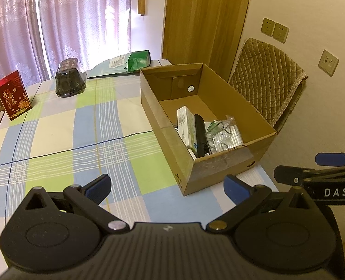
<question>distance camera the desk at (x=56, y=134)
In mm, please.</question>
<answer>424 millimetres.</answer>
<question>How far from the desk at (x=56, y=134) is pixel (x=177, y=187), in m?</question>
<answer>0.375 metres.</answer>
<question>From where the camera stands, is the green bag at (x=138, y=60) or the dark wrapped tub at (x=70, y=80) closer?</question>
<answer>The dark wrapped tub.</answer>
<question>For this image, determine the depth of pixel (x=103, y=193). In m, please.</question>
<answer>0.120 metres.</answer>
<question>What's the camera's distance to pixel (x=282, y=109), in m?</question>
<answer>0.673 metres.</answer>
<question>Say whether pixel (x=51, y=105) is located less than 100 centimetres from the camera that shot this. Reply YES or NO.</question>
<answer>YES.</answer>
